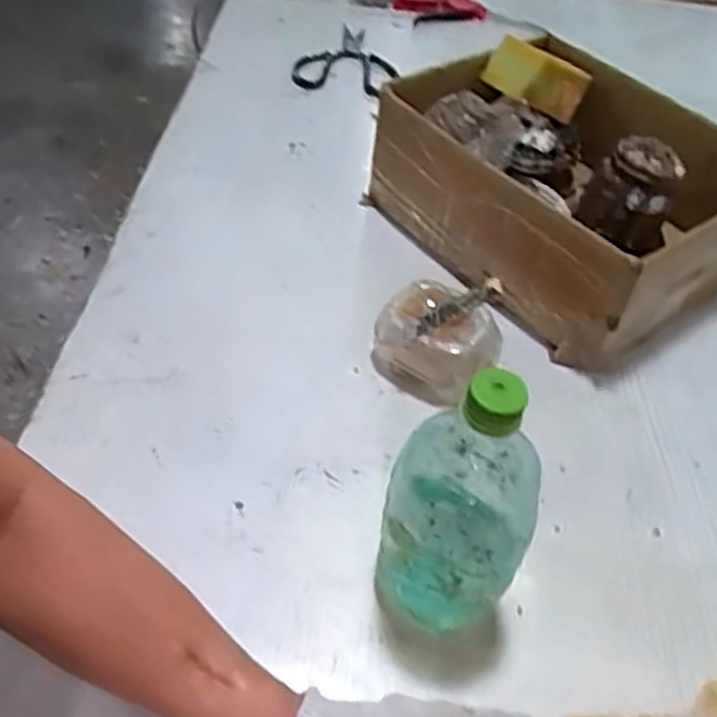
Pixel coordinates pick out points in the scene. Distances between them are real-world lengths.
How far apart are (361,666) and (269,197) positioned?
533 mm

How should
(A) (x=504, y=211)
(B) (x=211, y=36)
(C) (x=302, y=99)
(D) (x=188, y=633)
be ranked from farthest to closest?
(B) (x=211, y=36)
(C) (x=302, y=99)
(A) (x=504, y=211)
(D) (x=188, y=633)

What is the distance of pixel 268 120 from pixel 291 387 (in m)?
0.45

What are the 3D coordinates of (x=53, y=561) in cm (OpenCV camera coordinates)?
(-14.7, 9.8, 36.7)

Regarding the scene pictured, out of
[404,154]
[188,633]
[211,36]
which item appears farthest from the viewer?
[211,36]

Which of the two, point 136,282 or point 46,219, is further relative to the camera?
point 46,219

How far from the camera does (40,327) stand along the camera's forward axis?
74.45 inches

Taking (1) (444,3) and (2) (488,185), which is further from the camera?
(1) (444,3)

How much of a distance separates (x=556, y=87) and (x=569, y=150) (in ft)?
0.23

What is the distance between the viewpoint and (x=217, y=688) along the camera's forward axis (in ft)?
1.26

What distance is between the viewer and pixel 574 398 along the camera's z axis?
0.65m

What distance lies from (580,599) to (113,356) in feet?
1.37

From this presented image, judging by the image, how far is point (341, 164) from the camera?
0.87m

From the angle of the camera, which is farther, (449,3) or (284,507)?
(449,3)

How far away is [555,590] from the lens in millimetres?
543

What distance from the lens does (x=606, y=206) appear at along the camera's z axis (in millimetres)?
632

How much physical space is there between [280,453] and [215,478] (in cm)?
5.4

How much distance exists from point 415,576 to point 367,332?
0.27m

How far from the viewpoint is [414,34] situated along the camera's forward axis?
116.5cm

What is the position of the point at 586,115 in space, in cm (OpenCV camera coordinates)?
(24.8, -26.5, 82.8)

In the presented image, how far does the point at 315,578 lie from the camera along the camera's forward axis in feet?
1.70

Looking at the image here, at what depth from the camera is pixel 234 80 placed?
3.312 ft

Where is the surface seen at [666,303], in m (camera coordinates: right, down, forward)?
(0.272, -0.048, 0.671)
